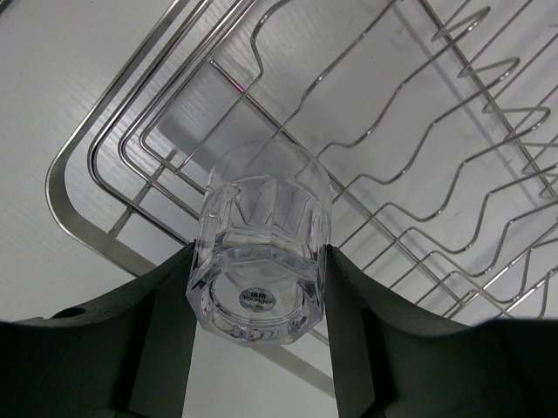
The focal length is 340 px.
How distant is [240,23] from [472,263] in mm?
276

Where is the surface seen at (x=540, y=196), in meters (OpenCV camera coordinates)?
(0.228, -0.013, 0.292)

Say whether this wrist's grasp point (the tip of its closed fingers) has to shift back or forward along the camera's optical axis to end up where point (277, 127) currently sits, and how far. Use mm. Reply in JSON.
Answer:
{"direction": "forward", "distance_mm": 84}

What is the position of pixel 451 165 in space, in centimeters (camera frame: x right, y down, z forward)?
(13.6, -3.6, 26.6)

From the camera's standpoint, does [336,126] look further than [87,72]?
Yes

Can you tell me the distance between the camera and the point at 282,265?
11.8cm

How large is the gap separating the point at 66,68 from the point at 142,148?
0.061 metres

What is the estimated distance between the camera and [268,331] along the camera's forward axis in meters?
0.132

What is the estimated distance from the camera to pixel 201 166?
0.235 metres

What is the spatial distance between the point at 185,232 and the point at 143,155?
0.062 metres

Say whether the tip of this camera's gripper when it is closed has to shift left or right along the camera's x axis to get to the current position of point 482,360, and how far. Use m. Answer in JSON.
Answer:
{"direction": "right", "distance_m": 0.029}

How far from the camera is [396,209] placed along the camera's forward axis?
27.2 centimetres

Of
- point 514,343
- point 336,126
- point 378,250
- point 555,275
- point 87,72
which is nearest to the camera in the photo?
point 514,343

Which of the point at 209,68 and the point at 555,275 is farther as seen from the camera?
the point at 555,275

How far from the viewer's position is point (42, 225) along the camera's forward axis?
0.232 metres

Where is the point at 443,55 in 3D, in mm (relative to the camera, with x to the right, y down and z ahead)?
(115, -108, 234)

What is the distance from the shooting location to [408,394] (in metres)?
0.058

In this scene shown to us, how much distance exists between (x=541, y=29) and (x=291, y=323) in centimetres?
27.1

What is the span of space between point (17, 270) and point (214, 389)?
191 mm

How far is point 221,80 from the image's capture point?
0.711 ft

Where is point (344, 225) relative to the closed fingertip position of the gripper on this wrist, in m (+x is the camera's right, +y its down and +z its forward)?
(0.059, -0.007, 0.120)

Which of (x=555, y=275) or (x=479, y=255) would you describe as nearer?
(x=479, y=255)

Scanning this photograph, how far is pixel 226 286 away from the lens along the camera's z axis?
4.85 inches

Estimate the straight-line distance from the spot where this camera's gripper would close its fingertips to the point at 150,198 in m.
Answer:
0.123

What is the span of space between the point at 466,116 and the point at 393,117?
58mm

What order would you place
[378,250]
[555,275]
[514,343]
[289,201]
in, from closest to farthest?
[514,343] < [289,201] < [378,250] < [555,275]

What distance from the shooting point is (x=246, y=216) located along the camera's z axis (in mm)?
127
